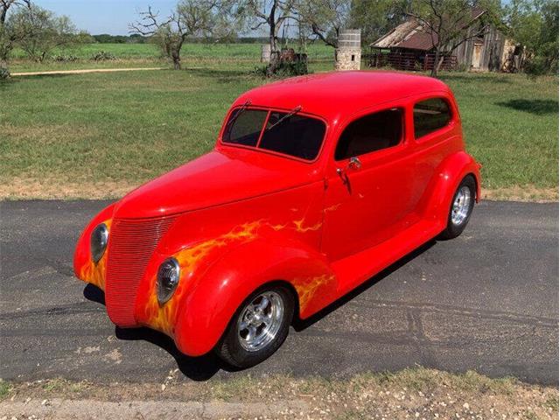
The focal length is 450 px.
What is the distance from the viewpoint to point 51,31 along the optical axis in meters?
32.5

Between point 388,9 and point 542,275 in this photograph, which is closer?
point 542,275

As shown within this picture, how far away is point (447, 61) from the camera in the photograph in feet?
125

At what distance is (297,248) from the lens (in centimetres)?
349

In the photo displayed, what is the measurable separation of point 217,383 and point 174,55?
136 ft

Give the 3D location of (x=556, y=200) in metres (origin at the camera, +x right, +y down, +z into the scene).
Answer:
(4.37, -0.15, 7.05)

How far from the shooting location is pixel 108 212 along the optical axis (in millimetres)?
4059

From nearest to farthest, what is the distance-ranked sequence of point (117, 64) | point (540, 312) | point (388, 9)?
1. point (540, 312)
2. point (388, 9)
3. point (117, 64)

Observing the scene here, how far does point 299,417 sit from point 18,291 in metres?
3.11

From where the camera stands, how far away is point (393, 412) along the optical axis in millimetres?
2973

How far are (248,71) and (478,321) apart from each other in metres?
32.2

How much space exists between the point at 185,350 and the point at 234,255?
28.0 inches

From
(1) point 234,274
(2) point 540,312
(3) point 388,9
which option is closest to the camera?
(1) point 234,274

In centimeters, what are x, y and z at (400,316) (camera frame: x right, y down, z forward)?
(108, 96, 401)

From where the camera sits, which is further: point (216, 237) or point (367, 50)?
point (367, 50)

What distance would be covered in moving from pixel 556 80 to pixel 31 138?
2642 cm

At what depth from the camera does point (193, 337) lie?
289 centimetres

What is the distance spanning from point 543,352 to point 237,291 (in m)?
2.51

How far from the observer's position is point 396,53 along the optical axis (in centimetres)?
4100

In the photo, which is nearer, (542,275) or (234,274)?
(234,274)

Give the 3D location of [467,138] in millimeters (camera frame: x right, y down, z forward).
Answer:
(4687, -1781, 11133)

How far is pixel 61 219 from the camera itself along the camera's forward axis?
20.3ft

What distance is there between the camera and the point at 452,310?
13.5 ft
